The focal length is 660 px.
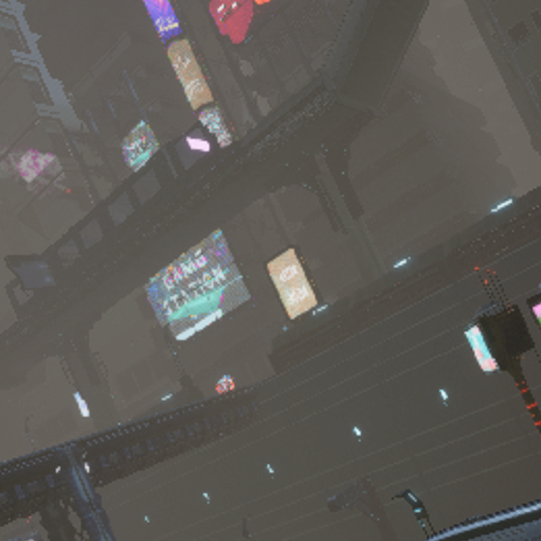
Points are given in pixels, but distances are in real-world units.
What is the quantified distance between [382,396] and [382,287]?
566 centimetres

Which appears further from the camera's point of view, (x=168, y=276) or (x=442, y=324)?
(x=168, y=276)

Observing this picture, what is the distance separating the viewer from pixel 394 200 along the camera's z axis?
1790 inches

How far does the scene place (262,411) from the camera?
37.9 meters

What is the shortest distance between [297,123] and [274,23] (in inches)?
653

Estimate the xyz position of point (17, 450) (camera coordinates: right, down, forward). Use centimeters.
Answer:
(-3002, 2222, 8159)

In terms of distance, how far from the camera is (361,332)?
33851mm

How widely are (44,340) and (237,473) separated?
72.6 ft

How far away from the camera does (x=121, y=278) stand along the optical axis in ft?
156

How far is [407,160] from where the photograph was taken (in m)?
43.5

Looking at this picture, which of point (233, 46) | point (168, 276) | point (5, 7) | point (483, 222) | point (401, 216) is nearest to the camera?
point (483, 222)

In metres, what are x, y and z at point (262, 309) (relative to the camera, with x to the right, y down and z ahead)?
(-0.43, 3.29, 50.97)

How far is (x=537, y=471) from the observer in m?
28.8

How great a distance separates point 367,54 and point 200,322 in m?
26.5

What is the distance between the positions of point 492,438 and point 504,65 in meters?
23.0

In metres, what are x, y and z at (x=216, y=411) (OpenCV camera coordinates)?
(-2.76, 7.68, 35.19)

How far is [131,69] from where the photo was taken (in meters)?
59.1

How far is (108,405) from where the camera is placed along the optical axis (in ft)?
172

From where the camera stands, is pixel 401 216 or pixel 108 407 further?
pixel 108 407

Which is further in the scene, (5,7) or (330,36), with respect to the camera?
(5,7)

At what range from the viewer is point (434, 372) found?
103 ft

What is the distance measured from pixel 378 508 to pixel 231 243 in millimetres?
25309

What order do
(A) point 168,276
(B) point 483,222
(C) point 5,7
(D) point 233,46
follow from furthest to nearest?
(C) point 5,7, (A) point 168,276, (D) point 233,46, (B) point 483,222
